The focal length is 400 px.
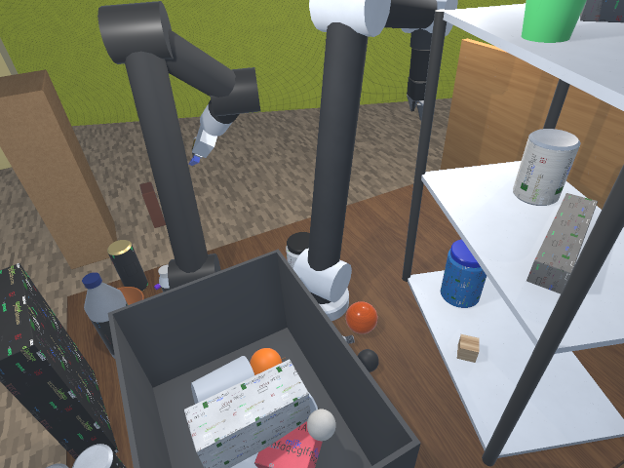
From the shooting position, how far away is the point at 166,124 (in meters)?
0.675

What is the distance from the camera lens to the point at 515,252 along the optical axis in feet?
1.966

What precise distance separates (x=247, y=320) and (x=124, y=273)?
34.3 centimetres

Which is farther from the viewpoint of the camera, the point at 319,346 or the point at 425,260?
the point at 425,260

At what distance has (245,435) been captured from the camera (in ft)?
1.839

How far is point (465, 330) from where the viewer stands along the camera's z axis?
0.836m

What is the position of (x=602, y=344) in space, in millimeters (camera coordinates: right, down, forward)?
(343, 131, 476)

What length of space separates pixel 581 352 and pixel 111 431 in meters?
0.896

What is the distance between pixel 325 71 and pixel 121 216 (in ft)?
6.711

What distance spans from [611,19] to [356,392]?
597 mm

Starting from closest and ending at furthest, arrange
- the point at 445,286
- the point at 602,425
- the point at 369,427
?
the point at 369,427 < the point at 602,425 < the point at 445,286

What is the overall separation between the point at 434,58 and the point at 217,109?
1.311 feet

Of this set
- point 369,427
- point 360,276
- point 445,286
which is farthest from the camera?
point 360,276

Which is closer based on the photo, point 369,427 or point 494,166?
point 369,427

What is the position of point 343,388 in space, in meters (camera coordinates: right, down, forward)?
(0.051, 0.248, 0.646)

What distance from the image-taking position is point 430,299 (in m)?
0.905

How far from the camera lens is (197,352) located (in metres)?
0.782

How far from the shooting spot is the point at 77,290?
1900 millimetres

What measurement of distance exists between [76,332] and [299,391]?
0.594m

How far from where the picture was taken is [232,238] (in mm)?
2146

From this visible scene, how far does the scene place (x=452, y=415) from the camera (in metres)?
0.708

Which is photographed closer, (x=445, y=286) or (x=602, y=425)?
(x=602, y=425)

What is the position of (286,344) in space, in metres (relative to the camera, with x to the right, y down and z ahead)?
(-0.054, 0.231, 0.839)
